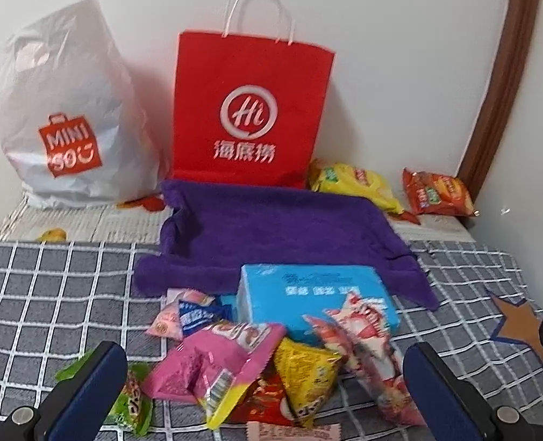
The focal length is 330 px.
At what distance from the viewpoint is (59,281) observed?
0.333 meters

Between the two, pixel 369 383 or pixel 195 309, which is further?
pixel 195 309

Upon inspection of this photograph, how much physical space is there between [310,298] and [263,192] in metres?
0.257

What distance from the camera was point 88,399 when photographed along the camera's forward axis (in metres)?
0.070

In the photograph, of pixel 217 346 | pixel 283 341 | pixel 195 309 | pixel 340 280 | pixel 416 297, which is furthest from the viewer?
pixel 416 297

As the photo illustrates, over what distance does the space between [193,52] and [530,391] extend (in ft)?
2.136

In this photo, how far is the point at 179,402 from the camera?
0.252 m

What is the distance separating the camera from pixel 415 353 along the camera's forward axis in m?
0.095

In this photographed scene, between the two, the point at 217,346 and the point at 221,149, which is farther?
the point at 221,149

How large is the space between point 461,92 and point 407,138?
0.187m

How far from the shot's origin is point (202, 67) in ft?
1.409

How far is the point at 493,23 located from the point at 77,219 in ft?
3.078

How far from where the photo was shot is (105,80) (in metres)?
0.369

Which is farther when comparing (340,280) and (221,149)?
(221,149)

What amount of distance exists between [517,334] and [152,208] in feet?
1.979

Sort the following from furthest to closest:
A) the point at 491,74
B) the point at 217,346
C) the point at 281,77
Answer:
the point at 491,74
the point at 281,77
the point at 217,346

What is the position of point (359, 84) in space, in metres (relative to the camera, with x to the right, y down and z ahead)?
(0.174, -0.271, 0.600)

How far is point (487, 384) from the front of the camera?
0.976 feet

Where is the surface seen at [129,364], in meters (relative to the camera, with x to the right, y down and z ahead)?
(-0.136, 0.135, 0.272)

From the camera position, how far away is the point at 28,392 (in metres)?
0.213

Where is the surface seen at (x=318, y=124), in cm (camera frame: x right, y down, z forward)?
(7.3, -15.3, 50.5)

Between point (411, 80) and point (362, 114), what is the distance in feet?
0.445

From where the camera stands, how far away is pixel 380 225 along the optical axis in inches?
20.37
